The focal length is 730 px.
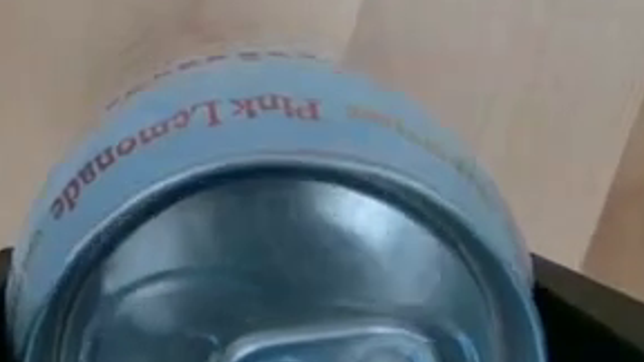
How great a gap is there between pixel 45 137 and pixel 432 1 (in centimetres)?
13.1

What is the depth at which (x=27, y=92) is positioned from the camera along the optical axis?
0.732 ft

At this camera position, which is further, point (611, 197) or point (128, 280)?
point (611, 197)

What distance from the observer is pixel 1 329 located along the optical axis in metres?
0.081

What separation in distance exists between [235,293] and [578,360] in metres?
0.039

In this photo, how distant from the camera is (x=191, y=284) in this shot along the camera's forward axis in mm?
81

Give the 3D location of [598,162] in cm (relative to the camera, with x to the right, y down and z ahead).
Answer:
(8.7, -0.6, 25.5)

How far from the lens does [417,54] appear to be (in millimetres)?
239

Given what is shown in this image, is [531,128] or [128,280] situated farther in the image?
[531,128]

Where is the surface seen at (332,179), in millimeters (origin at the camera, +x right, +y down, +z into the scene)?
(1, 0, 81)

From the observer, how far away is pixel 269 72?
0.092 meters

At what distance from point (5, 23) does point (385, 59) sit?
0.399 feet

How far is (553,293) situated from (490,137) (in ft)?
0.512

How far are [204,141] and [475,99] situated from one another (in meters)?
0.177

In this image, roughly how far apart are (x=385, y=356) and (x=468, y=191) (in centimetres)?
2.1

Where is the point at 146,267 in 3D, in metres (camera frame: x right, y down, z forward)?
(-0.020, 0.010, 0.079)

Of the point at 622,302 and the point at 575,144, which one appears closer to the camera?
the point at 622,302

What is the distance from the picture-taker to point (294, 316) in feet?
0.272

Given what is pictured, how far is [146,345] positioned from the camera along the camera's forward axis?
0.266 feet

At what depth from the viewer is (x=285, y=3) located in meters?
0.230

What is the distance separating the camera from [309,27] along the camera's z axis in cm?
23.3
